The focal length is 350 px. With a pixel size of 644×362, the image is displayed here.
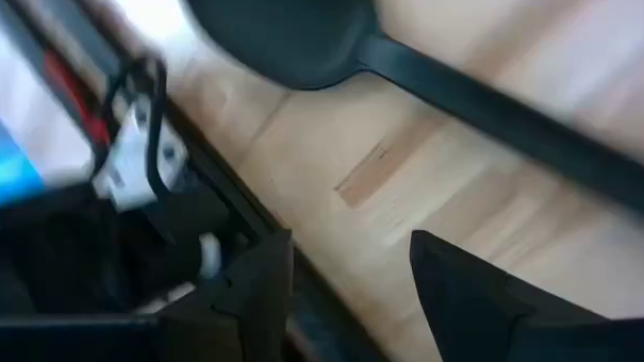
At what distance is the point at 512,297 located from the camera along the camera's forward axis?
0.06 metres

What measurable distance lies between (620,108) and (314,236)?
0.505ft

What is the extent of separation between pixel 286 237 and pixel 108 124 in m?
0.19

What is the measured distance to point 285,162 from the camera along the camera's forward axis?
0.20 m

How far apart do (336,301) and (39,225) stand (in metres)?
0.15

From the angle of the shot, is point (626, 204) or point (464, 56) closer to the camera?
point (626, 204)

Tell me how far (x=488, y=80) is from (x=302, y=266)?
14.2 centimetres

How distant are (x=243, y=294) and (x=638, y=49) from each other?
160mm

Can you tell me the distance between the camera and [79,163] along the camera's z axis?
0.867 feet

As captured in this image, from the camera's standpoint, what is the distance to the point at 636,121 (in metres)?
0.13

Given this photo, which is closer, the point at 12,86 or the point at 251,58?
the point at 251,58

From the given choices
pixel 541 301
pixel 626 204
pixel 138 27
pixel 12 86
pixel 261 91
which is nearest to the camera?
pixel 541 301

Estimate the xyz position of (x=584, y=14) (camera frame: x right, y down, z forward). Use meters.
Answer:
(0.100, -0.063, 0.131)

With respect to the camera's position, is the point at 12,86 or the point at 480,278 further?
the point at 12,86

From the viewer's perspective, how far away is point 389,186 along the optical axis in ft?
0.59

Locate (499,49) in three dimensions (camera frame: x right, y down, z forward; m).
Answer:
(0.075, -0.056, 0.145)

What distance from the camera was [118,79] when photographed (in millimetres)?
219

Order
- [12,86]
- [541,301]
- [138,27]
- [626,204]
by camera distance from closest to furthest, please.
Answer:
1. [541,301]
2. [626,204]
3. [138,27]
4. [12,86]

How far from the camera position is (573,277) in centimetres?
15.2

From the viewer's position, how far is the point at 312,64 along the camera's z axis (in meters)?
0.17

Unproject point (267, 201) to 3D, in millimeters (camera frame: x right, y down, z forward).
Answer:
(-34, 13, 216)

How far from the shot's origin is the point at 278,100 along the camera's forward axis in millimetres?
197

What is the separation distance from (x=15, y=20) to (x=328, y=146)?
0.832ft
